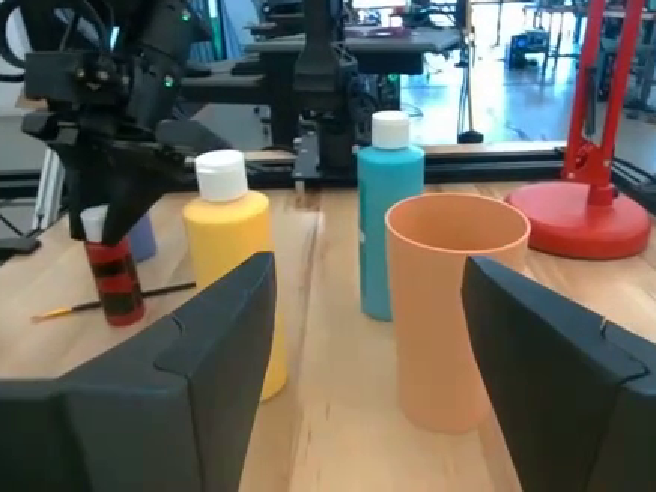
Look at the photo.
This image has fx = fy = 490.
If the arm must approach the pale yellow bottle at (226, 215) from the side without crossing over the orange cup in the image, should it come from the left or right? left
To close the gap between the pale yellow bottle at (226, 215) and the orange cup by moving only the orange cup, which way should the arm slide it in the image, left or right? left
